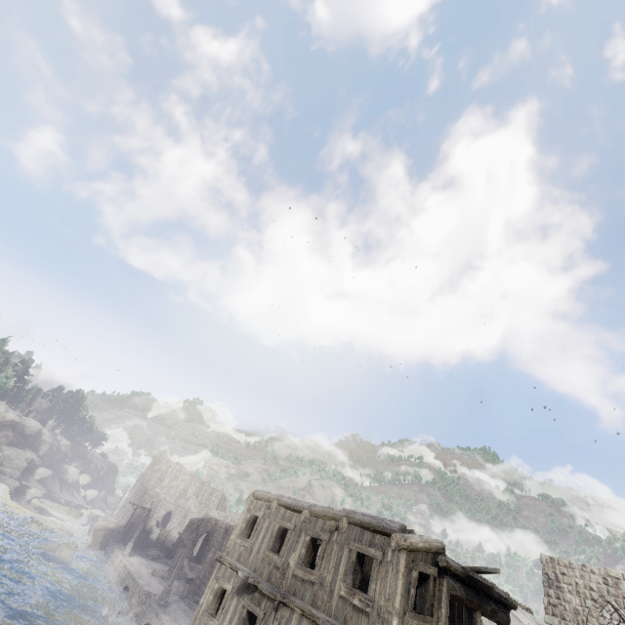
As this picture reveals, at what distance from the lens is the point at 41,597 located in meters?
23.8

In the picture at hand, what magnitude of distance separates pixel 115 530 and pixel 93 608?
26.3 meters

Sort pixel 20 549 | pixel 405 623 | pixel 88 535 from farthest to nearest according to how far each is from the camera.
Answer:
1. pixel 88 535
2. pixel 20 549
3. pixel 405 623

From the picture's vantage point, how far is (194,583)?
31656 mm

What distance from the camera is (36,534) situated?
38.6m

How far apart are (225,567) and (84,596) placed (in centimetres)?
2361

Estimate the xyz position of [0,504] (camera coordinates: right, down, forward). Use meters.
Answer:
(-43.56, 26.79, 43.62)

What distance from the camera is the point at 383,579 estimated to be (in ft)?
29.8

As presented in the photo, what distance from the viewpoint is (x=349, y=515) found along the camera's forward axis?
11156 millimetres

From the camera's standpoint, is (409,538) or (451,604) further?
(451,604)

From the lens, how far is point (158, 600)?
25.0m

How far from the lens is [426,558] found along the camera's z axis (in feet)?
32.5

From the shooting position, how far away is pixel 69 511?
169 ft

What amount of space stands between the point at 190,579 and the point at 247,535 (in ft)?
85.6

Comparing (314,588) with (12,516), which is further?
(12,516)

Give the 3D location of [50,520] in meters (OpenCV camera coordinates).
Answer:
(-41.64, 33.11, 49.62)

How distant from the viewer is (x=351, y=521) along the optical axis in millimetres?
10945

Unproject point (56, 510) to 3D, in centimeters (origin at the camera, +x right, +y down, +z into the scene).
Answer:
(-4153, 3204, 5062)

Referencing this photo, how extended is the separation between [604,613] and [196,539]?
4925 centimetres

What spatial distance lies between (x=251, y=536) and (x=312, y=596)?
4651mm

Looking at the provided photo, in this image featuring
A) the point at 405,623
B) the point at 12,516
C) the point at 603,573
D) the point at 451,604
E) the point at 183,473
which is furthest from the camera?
the point at 183,473

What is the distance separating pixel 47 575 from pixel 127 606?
26.6ft
